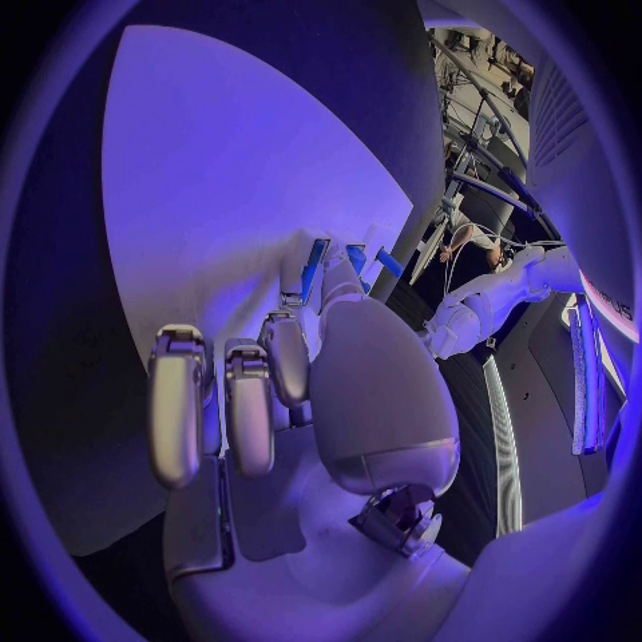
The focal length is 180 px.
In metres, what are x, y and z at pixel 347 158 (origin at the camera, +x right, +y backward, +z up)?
(0.022, -0.108, 0.093)

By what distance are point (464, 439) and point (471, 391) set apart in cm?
72.4

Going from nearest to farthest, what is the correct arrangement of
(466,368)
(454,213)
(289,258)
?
(289,258) → (454,213) → (466,368)

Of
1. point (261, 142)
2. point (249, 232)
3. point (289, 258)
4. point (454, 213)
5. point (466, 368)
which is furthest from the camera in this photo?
point (466, 368)

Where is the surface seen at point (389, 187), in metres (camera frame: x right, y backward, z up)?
(0.086, -0.178, 0.124)

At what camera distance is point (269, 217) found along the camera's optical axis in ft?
0.310

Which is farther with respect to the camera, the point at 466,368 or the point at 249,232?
the point at 466,368

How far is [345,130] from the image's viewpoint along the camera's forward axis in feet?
0.304

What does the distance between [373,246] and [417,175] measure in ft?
0.461

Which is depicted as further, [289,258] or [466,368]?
[466,368]

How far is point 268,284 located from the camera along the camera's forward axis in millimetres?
125

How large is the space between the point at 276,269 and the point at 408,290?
8.533ft

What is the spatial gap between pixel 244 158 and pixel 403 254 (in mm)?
492

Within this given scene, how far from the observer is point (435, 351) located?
0.347m

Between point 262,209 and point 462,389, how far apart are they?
2229 mm

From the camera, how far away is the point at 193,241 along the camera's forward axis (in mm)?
69

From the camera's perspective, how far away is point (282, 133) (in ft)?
0.228

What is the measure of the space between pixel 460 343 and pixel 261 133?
1.401 feet

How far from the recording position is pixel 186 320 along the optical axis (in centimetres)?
8.7

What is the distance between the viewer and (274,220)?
98 mm

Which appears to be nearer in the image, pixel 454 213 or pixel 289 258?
pixel 289 258

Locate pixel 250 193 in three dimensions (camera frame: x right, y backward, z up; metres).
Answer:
(-0.032, -0.078, 0.050)

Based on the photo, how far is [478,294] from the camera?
0.307 metres
